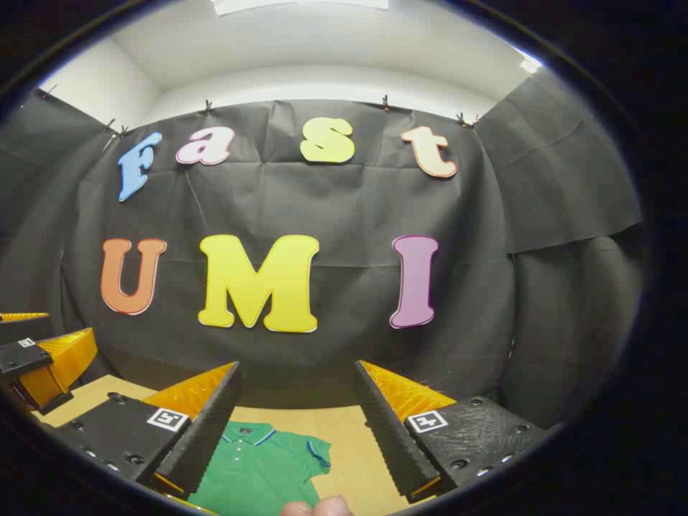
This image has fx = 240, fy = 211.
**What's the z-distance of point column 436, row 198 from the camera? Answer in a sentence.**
It's about 29 in away.

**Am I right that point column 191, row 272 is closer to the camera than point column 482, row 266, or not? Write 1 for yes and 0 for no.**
1

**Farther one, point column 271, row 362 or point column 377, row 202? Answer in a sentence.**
It would be point column 377, row 202.

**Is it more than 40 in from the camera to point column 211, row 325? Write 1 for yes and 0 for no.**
0

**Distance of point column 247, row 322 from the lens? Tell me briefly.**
Around 23 in.

